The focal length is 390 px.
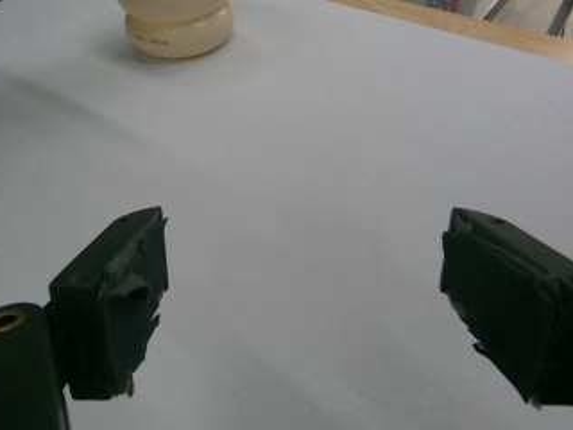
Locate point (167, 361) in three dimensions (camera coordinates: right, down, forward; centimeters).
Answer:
(-5.4, 6.6, 17.2)

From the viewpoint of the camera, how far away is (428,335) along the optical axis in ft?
0.593

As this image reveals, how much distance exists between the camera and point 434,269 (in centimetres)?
20.4

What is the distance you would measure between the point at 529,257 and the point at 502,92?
28.9 cm

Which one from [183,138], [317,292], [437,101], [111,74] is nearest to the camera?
[317,292]

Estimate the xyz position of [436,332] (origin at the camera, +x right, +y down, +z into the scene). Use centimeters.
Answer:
(6.9, 5.4, 18.2)

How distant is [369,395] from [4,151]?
286 millimetres

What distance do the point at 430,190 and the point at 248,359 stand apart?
0.487ft

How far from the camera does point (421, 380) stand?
168 mm

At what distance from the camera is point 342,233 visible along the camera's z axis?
0.219m

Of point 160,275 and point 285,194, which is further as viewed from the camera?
point 285,194

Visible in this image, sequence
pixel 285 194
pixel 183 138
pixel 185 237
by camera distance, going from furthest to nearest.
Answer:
1. pixel 183 138
2. pixel 285 194
3. pixel 185 237

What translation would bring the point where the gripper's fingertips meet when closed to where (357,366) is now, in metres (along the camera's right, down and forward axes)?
(0.027, 0.060, 0.059)

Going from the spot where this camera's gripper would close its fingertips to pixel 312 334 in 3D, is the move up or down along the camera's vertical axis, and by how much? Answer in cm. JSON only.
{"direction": "down", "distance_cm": 4.9}

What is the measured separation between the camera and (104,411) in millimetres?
158

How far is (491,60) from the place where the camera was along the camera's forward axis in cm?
34.8

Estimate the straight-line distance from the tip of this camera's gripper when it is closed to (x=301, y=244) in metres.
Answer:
0.102

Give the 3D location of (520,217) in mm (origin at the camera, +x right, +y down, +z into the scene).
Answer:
(133, 2, 228)

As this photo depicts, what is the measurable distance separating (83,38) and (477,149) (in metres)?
0.380

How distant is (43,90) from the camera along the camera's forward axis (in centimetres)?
32.0

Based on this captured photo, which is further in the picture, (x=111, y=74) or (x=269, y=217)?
(x=111, y=74)

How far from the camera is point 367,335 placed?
0.592ft

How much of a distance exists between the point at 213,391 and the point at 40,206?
0.161 m

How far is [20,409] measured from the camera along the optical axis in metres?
0.047

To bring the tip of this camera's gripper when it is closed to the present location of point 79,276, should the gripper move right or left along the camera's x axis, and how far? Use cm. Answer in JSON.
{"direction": "left", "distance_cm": 4.0}

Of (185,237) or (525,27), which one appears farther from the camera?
(525,27)

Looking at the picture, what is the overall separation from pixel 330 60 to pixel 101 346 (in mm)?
333
